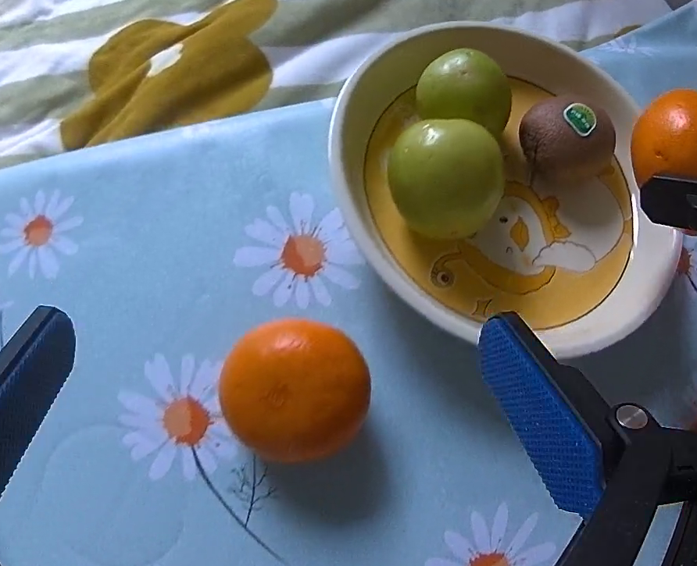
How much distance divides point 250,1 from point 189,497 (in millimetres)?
544

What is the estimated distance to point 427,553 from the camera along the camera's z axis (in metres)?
0.187

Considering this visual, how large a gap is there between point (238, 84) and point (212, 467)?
16.27 inches

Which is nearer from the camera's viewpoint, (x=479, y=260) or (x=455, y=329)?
(x=455, y=329)

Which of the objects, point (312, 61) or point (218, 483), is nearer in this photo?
point (218, 483)

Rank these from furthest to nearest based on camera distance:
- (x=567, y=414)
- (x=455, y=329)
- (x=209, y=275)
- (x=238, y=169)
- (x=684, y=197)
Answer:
(x=238, y=169)
(x=209, y=275)
(x=455, y=329)
(x=684, y=197)
(x=567, y=414)

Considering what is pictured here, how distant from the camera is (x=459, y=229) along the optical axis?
8.10 inches

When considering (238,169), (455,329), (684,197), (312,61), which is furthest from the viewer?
(312,61)

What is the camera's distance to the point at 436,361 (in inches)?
8.59

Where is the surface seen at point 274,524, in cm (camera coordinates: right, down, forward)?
(-2.7, 10.5, 18.7)

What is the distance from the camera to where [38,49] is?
1.614 ft

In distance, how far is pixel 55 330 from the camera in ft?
0.307

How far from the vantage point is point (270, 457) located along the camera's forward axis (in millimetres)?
174

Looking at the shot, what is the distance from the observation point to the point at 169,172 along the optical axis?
0.789 ft

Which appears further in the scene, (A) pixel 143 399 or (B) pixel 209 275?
(B) pixel 209 275

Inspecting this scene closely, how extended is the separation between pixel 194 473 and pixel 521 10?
67.0cm

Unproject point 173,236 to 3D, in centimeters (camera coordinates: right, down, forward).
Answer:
(-8.7, -2.1, 22.8)

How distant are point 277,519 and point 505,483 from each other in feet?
0.328

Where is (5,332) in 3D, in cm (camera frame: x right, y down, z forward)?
(-16.9, 3.5, 19.9)

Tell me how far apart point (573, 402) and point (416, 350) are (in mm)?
138

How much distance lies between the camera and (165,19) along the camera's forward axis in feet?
1.711

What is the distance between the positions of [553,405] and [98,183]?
9.56 inches

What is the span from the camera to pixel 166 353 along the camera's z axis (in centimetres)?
20.8
